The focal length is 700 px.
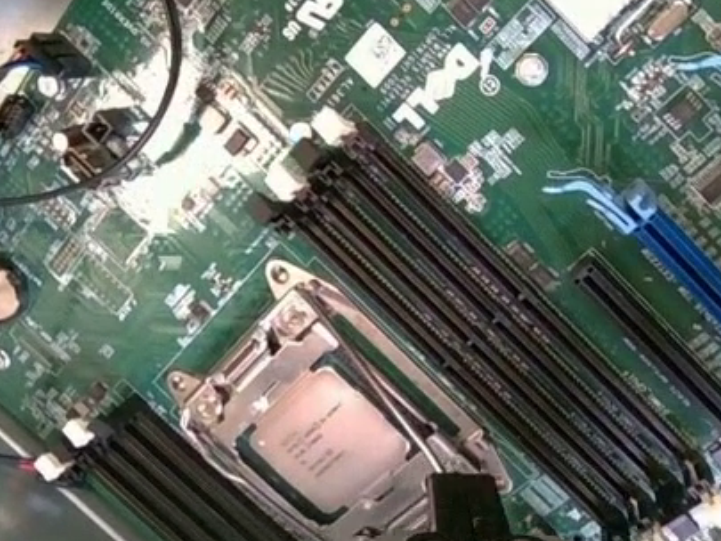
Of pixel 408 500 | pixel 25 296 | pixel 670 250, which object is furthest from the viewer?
pixel 25 296

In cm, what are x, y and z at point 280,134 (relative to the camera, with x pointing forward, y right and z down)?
(20.3, -2.2, -3.9)

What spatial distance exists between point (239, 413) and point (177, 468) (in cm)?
3.8

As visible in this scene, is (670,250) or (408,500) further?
(408,500)

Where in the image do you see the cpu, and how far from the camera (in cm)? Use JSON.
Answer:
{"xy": [324, 433], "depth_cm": 21.9}

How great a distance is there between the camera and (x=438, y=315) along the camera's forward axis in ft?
0.660

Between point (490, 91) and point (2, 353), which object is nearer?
point (490, 91)

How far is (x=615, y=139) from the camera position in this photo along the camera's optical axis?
179mm

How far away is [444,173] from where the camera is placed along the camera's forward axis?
7.62 inches

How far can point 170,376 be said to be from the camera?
0.777ft

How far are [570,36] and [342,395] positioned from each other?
12.0cm

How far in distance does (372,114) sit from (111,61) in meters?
0.079

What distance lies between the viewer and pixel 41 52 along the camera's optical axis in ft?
0.658

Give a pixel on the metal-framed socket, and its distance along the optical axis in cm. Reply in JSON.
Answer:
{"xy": [237, 392], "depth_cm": 22.6}

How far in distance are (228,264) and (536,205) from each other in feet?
0.311

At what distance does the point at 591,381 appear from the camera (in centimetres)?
19.8

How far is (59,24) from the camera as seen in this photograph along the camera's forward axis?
0.694ft

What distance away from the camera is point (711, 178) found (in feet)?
0.575

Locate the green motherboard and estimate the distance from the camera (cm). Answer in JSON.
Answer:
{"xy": [428, 80], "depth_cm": 18.8}

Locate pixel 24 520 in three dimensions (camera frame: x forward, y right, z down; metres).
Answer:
(0.239, -0.113, 0.084)
